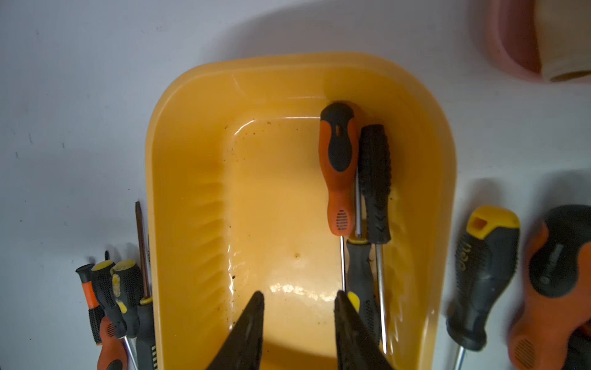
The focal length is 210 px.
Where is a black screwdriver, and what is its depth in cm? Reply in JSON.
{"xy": [487, 245], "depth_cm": 12.0}
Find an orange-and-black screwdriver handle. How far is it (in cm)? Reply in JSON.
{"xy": [337, 143], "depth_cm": 13.0}
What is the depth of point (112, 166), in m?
0.23
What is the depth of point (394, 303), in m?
0.14
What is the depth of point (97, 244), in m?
0.25
